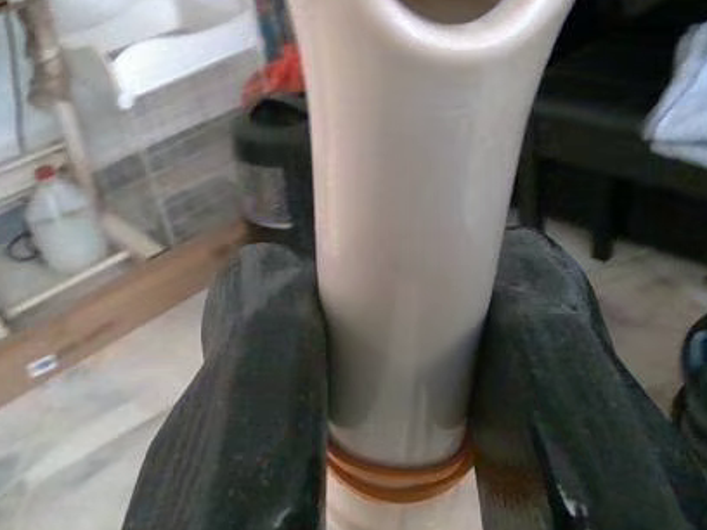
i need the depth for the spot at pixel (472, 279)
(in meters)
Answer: Around 0.077 meters.
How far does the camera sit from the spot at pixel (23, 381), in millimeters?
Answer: Roughly 1293 millimeters.
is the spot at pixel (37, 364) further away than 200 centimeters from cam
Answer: no
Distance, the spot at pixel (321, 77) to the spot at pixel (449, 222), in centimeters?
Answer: Roughly 1.9 centimeters.
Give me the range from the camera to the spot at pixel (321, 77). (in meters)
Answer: Depth: 0.065 meters.
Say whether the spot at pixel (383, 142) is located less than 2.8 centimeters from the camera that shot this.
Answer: no
